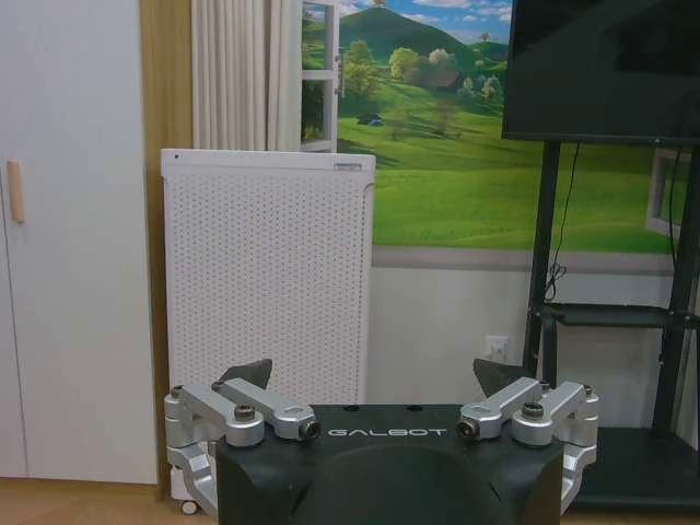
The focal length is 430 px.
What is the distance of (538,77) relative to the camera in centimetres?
129.2

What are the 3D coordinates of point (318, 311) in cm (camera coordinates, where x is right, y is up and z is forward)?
(-8.9, -11.2, 116.6)

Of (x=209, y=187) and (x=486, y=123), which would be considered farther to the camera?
(x=486, y=123)

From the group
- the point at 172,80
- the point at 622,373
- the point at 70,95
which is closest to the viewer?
the point at 70,95

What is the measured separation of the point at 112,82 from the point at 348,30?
2.748 ft

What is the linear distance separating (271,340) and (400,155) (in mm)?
850

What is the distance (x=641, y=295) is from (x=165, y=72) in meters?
1.842

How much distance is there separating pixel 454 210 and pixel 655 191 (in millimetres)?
745

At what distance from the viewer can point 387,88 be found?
61.75 inches

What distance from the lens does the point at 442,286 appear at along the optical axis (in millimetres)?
1678

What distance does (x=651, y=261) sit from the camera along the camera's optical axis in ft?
5.349

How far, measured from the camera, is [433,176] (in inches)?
63.49

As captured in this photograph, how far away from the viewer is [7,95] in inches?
44.20

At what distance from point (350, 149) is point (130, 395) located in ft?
3.539

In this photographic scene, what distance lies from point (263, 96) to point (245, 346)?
83.2cm

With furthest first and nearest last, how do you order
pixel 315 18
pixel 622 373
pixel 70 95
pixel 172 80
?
pixel 622 373 > pixel 315 18 > pixel 172 80 > pixel 70 95

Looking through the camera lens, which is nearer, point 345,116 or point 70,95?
point 70,95

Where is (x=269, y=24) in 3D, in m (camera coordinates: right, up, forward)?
(-0.275, 0.820, 1.428)

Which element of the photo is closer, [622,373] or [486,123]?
[486,123]

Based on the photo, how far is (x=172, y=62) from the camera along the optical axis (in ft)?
4.222

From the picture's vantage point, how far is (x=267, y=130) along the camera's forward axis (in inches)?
57.61

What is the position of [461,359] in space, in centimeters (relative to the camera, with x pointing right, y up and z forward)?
(43.6, -35.8, 172.3)

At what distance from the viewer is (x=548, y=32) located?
1.268m
